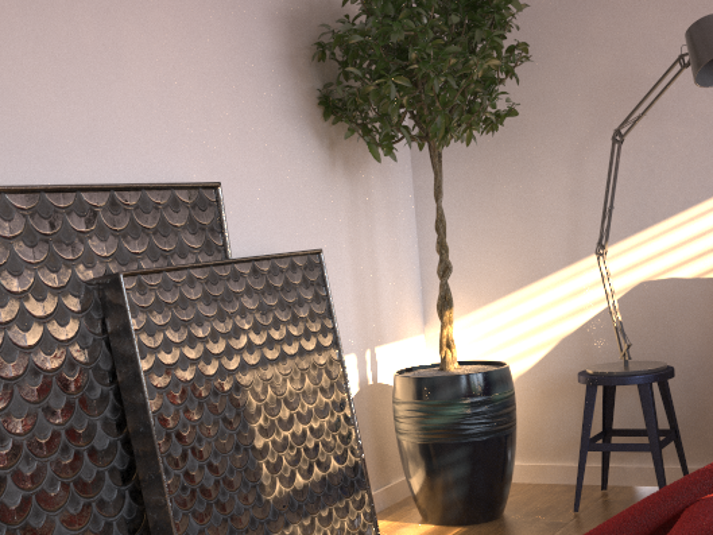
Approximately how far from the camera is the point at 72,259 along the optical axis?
2.98 metres

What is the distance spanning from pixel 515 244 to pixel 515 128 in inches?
17.5

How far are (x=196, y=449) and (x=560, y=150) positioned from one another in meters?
2.11

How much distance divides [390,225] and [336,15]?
82 centimetres

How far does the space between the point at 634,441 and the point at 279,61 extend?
194 cm

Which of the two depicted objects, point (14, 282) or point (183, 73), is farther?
point (183, 73)

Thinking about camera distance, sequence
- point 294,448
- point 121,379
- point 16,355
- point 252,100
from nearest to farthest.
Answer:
point 16,355 < point 121,379 < point 294,448 < point 252,100

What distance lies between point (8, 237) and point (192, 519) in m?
0.87

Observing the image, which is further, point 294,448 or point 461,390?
point 461,390

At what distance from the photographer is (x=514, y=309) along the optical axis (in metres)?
4.75

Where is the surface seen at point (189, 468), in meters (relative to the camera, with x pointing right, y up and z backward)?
(-0.44, -0.53, -3.11)

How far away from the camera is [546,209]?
184 inches

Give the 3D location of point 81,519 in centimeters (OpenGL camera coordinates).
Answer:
(-68, -62, -287)

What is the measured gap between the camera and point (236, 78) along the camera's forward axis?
385 cm

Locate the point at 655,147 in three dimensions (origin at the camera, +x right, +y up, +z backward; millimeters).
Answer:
(1084, 429, -4448)

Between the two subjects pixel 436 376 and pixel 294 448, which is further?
pixel 436 376

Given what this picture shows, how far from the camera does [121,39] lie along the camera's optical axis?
336 centimetres

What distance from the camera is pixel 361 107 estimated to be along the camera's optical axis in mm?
4063

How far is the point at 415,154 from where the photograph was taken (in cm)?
491

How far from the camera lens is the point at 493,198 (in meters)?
4.76

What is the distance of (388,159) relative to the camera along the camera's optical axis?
475 centimetres

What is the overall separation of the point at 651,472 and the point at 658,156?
117 centimetres

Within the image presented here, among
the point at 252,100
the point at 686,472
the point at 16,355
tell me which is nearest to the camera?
the point at 16,355
